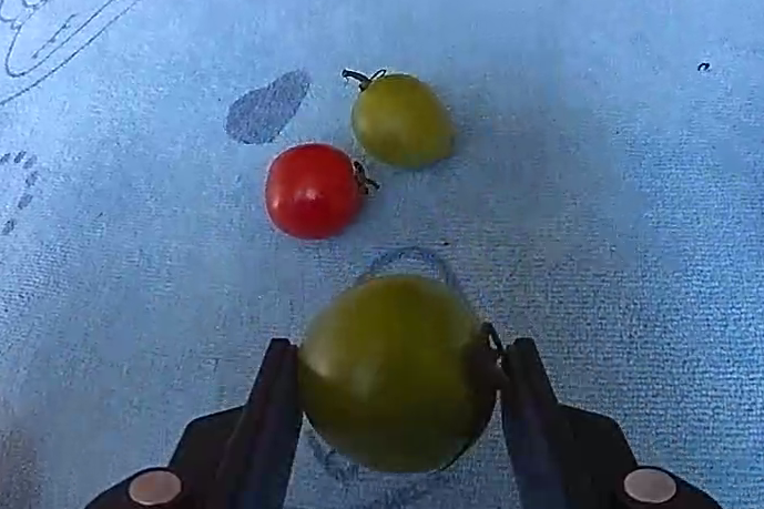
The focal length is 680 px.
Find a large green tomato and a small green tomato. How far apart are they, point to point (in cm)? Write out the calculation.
Large green tomato: at (399, 373), depth ~ 10.5 cm
Small green tomato: at (401, 120), depth ~ 20.2 cm
Gap in the image plane ~ 5.0 cm
Depth gap = 20.2 - 10.5 = 9.7 cm
Total distance = sqrt(gap in the image plane**2 + depth gap**2) = sqrt(5.0**2 + 9.7**2) = 10.9 cm
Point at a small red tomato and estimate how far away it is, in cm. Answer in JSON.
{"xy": [313, 190], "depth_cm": 19.4}
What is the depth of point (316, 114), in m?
0.242
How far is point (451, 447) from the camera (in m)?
0.110
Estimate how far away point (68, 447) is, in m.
0.173
